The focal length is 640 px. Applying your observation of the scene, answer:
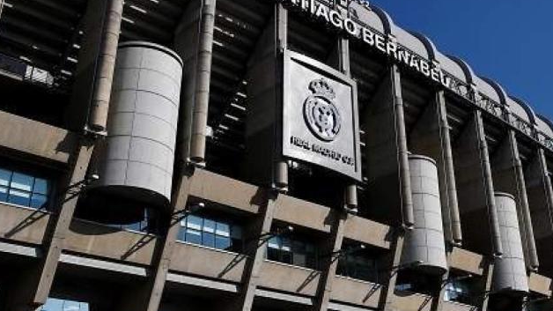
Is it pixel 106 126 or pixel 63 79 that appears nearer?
pixel 106 126

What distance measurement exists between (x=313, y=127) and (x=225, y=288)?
11.8 meters

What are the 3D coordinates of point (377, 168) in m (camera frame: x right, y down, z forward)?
(7.65, 1.00, 48.06)

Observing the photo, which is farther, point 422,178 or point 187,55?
point 422,178

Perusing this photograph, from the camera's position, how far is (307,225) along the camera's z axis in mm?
40530

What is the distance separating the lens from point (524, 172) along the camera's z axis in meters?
66.1

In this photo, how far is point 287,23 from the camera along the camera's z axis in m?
46.9

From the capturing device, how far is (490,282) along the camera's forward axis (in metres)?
50.1

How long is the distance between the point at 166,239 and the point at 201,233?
379 centimetres

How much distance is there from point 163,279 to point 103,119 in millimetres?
8857

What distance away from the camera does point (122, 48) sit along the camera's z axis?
36.9 metres

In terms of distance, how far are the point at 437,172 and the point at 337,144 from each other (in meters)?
11.8

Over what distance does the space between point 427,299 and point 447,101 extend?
1949cm

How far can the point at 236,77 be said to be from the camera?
1899 inches

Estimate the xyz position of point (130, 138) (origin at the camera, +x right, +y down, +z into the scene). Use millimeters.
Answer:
(-7459, -868, 33784)

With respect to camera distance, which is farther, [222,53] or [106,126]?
[222,53]

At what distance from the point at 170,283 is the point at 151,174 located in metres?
6.28

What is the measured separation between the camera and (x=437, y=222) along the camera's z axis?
46.1m

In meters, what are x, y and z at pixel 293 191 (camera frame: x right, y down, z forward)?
(1.26, 2.59, 46.07)

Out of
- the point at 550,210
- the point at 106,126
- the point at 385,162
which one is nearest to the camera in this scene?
the point at 106,126

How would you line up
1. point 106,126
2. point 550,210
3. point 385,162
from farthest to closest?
point 550,210 → point 385,162 → point 106,126

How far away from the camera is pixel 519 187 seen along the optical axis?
192ft

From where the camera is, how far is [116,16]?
3593 cm
